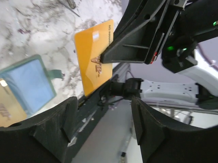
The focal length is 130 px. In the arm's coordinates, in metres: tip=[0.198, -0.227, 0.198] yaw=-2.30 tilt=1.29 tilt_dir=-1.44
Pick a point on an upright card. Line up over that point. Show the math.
Upright card: at (89, 67)
Spot straight below the gripper: (8, 92)
Offset right in the image ~ 0.000 m
Offset up in the image ~ 0.036 m
Image right, in the arm's axes = (cos(yaw), sin(yaw)) = (cos(-2.30), sin(-2.30)) = (-0.666, -0.746)
Image up, in the arm's axes = (-sin(yaw), cos(yaw)) = (0.746, -0.666)
Move = offset right * image right + offset up * image up = 0.000 * (-0.666, -0.746) + 0.036 * (0.746, -0.666) = (0.027, -0.024) m
New position = tip + move = (0.198, -0.227) + (0.027, -0.024) = (0.225, -0.251) m
Length of the move = sqrt(0.027**2 + (-0.024)**2) = 0.036 m
Lined up before moving (within 0.02 m)? 0.036 >= 0.02, so no
